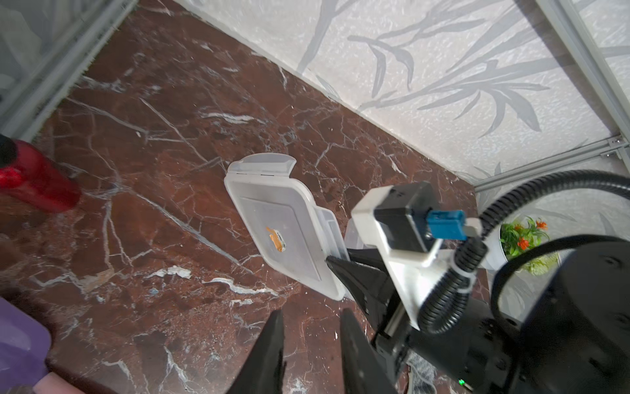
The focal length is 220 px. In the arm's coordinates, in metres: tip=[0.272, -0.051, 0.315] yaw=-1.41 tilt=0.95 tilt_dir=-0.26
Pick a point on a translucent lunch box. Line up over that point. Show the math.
Translucent lunch box: at (283, 221)
Spot straight below the gripper: (214, 297)
Offset right in the picture ≈ 0.043 m
Offset up in the picture ≈ 0.081 m
Picture right, in the arm's axes = (cos(yaw), sin(yaw)) = (cos(-1.41), sin(-1.41)) = (0.160, -0.987)
Picture up, in the arm's axes = (-sin(yaw), cos(yaw)) = (0.987, 0.160)
Move = offset right × picture right + offset up × picture up = 0.043 × (0.160, -0.987) + 0.081 × (0.987, 0.160) = (0.087, -0.029) m
Target = tip + move = (0.272, -0.051) + (0.087, -0.029) = (0.359, -0.080) m
Distance to move = √(0.087² + (-0.029)²) = 0.092 m
Lined up before moving (within 0.02 m)? 0.092 ≥ 0.02, so no
